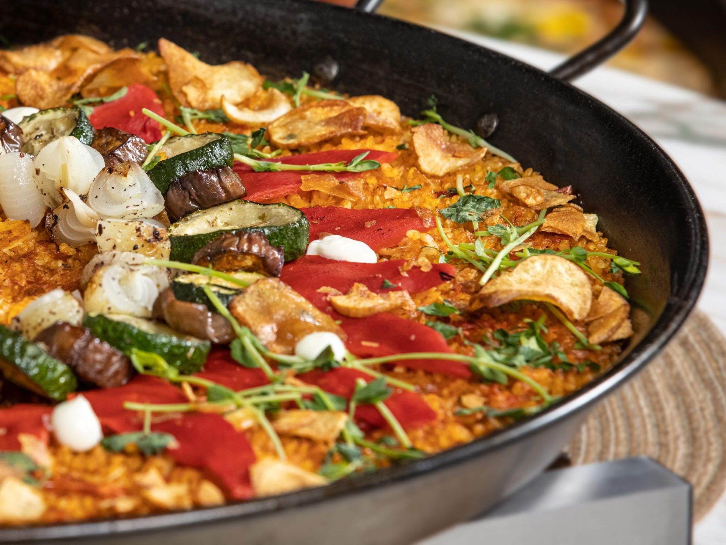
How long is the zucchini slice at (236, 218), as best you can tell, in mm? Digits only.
55
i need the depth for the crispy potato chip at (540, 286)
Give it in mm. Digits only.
632
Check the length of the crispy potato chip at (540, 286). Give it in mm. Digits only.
41
